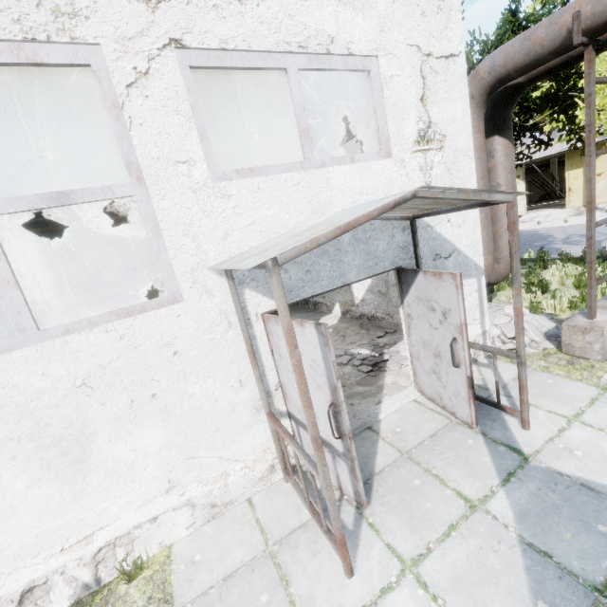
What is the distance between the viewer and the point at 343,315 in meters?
10.3

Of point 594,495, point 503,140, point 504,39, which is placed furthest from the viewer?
point 504,39

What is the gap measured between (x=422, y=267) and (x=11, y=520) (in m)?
5.78

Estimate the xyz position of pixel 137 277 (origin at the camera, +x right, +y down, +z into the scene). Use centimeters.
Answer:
(-558, -88, 1023)

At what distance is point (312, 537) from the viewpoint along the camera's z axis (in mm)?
3271

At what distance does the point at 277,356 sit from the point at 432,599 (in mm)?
2628

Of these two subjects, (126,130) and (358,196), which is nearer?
(126,130)

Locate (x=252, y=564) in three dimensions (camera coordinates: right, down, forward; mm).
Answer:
(-524, 2699, 3135)

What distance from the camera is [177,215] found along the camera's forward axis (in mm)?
3236

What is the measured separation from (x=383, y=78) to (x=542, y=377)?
17.2 ft

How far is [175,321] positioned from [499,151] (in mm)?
7162

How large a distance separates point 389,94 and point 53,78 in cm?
637

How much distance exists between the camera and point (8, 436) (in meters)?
2.79

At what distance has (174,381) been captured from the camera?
3.40 metres

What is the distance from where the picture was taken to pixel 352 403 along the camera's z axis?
531cm

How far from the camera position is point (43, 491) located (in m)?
2.95

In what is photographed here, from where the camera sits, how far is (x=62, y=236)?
17.2 meters

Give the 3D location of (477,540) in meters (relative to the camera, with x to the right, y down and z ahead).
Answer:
(1.65, 2.25, 2.88)

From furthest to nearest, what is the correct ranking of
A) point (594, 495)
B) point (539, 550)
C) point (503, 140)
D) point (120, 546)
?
point (503, 140) > point (120, 546) > point (594, 495) > point (539, 550)

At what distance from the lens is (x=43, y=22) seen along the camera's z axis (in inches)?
103

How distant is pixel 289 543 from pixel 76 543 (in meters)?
2.20

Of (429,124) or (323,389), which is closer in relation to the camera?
(323,389)
